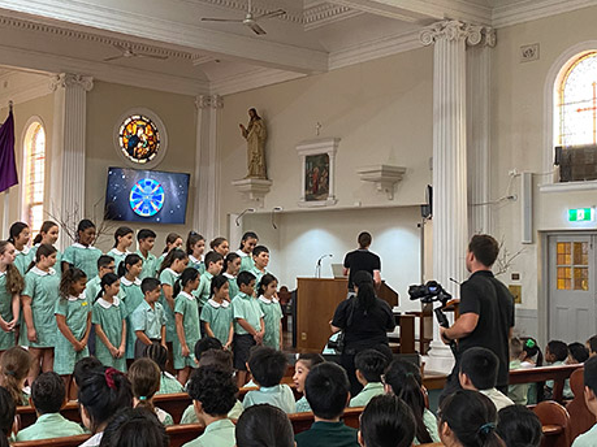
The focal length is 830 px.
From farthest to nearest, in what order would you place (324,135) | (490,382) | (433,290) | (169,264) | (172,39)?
(324,135) > (172,39) > (169,264) > (433,290) > (490,382)

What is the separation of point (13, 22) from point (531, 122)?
790 cm

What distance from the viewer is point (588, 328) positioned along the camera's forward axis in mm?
10834

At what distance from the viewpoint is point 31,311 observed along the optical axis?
6.55 meters

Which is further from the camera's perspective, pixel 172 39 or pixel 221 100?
pixel 221 100

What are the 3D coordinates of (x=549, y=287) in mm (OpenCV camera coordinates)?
(3181, 837, 11181)

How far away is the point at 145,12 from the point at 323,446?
8.93 m

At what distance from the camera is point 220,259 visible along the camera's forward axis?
7.93m

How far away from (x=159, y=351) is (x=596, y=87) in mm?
7462

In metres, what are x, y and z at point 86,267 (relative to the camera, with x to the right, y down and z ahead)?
(-2.09, 0.43, 8.01)

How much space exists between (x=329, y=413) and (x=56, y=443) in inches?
43.5

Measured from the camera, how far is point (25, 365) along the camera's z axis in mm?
3960

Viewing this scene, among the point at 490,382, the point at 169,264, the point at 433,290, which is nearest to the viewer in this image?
the point at 490,382

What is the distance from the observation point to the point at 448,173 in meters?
11.1

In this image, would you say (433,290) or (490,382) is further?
(433,290)

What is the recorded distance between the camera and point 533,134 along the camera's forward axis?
36.9 feet

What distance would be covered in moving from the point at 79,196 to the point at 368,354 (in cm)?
992

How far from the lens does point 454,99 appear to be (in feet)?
36.2

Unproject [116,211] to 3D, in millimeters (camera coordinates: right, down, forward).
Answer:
(-3144, -218, 14137)

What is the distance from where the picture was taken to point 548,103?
11086 mm

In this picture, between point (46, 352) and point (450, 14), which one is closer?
point (46, 352)

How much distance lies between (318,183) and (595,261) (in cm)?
453

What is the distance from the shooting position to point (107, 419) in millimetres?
2986
